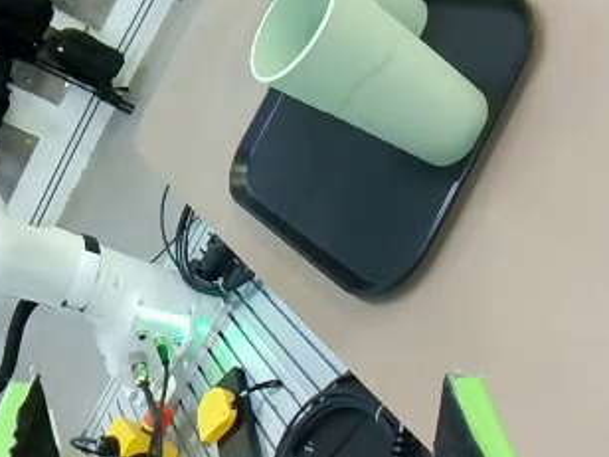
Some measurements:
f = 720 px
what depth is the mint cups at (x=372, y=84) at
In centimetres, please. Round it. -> Approximately 44 centimetres
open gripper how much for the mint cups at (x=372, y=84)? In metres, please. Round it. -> Approximately 0.08 metres
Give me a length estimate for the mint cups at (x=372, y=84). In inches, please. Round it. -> Approximately 7 inches
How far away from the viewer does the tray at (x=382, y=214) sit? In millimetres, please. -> Approximately 555 millimetres
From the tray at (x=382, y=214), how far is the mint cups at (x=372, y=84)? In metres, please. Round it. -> Approximately 0.15 metres
